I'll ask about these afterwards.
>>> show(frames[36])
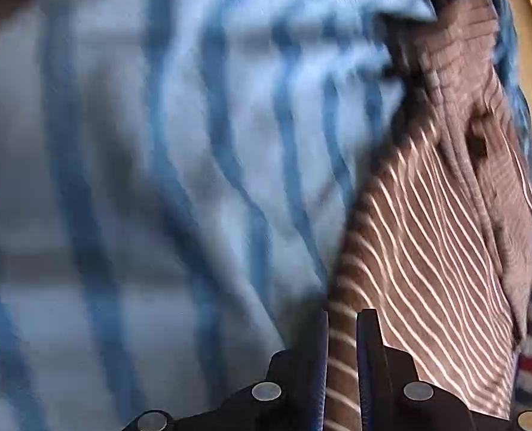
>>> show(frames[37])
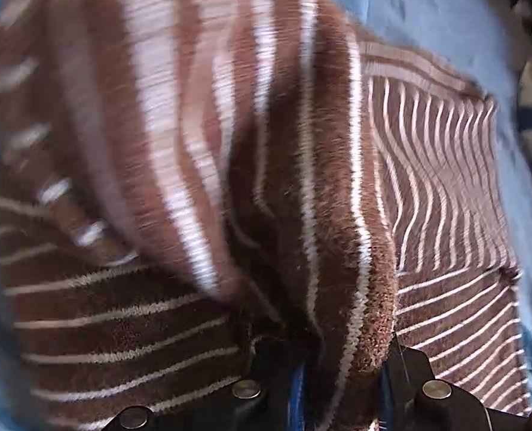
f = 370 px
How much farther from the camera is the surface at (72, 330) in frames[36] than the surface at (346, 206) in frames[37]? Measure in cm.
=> 2.1 cm
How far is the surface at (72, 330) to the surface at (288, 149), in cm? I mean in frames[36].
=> about 12.0 cm
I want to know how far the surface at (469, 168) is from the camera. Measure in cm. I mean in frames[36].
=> about 30.2 cm
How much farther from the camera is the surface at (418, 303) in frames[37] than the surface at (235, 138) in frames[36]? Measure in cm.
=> 7.1 cm
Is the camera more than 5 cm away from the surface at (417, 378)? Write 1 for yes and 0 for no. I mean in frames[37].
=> 1
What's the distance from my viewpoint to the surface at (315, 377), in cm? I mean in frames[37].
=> about 9.3 cm
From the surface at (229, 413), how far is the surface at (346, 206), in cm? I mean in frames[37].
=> about 5.6 cm
